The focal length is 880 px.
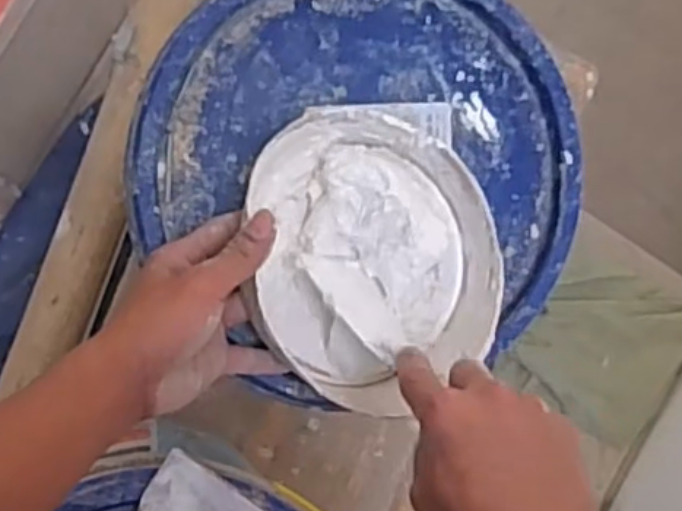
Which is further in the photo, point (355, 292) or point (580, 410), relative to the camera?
point (580, 410)

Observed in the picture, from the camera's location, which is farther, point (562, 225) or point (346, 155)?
point (562, 225)

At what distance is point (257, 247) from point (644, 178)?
5.900 ft

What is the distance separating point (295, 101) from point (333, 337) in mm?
158

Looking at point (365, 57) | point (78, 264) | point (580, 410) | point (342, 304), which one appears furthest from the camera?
point (580, 410)

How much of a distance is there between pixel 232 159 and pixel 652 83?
69.56 inches

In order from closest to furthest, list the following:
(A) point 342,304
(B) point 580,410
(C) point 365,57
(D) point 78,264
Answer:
(A) point 342,304, (C) point 365,57, (D) point 78,264, (B) point 580,410

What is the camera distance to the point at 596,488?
194.8 centimetres

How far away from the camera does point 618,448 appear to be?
1.964 m

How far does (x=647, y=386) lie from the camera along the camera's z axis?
1.973m

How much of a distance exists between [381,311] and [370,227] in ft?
0.179

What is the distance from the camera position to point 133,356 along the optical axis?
0.474 m

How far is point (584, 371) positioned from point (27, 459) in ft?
5.496

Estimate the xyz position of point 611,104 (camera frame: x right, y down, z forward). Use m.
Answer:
(0.614, -0.338, 2.175)

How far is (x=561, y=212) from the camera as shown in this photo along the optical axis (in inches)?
24.75

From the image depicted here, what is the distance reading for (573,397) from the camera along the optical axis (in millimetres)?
1941

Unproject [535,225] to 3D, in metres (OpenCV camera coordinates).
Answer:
(0.133, -0.019, 0.638)

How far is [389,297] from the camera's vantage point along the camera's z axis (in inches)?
23.17

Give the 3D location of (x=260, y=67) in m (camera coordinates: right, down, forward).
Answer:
(-0.055, -0.122, 0.598)

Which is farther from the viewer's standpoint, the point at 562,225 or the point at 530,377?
the point at 530,377

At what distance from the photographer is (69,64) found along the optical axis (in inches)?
62.20

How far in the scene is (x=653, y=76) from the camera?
2.150 m

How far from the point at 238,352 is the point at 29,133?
3.794ft
